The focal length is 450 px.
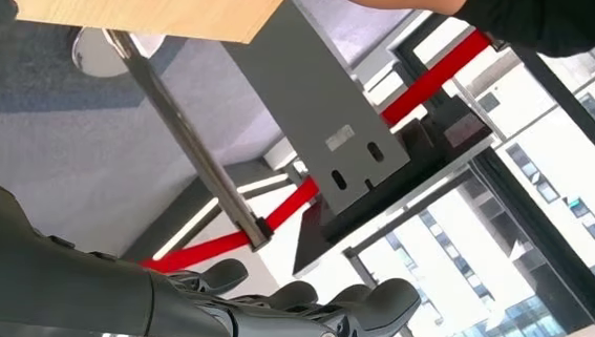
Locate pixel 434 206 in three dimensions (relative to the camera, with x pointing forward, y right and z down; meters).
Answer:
(3.735, 1.134, 0.313)

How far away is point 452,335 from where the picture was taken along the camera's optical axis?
3696 mm

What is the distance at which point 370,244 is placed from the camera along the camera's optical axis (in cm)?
401.7

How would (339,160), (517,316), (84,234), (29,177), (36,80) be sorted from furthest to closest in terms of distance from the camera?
(517,316) > (84,234) > (29,177) > (36,80) > (339,160)

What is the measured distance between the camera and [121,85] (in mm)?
1852

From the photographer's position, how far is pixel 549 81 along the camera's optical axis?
3.068 m

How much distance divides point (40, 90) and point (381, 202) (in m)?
1.315

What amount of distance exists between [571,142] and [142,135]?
9.021 ft

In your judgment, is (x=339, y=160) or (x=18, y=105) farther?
(x=18, y=105)

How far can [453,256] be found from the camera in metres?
3.666

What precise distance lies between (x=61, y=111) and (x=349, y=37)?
6.005ft

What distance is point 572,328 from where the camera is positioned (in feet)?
10.748

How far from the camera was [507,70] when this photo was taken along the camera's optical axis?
10.844 feet

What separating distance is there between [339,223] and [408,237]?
305.3 cm

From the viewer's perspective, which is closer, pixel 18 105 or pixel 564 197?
pixel 18 105

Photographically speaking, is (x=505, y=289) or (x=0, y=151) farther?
(x=505, y=289)

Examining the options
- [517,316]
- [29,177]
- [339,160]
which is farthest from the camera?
[517,316]

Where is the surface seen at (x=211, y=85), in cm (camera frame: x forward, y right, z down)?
(234.5, -44.4, -42.7)

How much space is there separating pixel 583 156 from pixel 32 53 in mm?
3197

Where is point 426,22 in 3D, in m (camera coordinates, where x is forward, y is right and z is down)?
(3.242, 0.917, -1.036)

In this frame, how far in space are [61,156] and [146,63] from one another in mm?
818

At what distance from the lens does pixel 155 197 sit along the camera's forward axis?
10.322 feet

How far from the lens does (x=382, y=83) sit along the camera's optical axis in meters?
3.664
